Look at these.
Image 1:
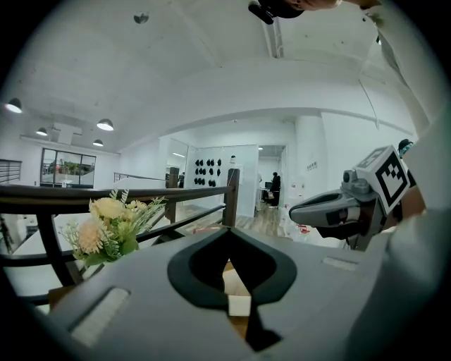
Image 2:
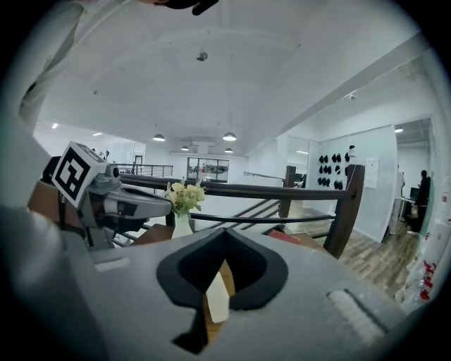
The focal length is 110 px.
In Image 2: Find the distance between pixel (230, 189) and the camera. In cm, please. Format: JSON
{"estimate_cm": 62}
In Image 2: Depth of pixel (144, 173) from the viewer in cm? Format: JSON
{"estimate_cm": 489}
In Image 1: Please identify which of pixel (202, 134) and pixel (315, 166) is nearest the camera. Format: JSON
{"estimate": "pixel (315, 166)"}
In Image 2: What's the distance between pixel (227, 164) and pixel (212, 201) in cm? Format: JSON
{"estimate_cm": 393}
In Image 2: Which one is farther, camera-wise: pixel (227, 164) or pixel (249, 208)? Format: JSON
{"estimate": "pixel (227, 164)"}
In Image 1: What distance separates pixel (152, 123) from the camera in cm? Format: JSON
{"estimate_cm": 239}
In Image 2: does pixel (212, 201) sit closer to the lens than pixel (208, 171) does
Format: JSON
{"estimate": true}
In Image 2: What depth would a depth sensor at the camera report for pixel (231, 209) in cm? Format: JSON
{"estimate_cm": 214}
